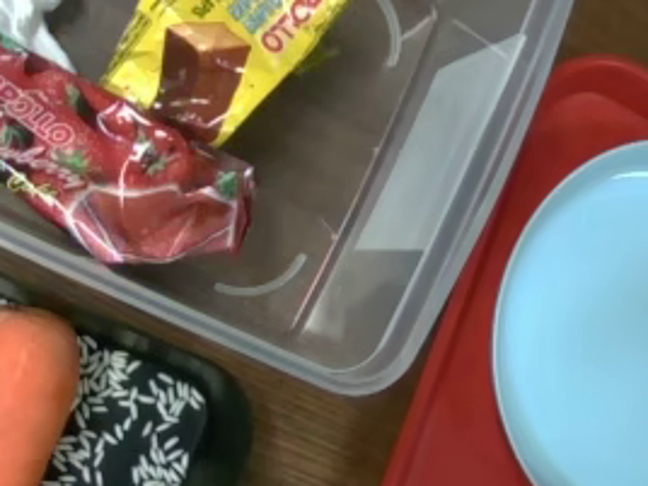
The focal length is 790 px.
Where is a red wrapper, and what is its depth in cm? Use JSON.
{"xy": [148, 194], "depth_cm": 26.1}
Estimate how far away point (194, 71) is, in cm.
27.0
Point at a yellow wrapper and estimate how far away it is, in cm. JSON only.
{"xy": [245, 1], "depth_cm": 27.7}
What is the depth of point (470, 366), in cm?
33.8
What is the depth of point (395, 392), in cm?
33.0
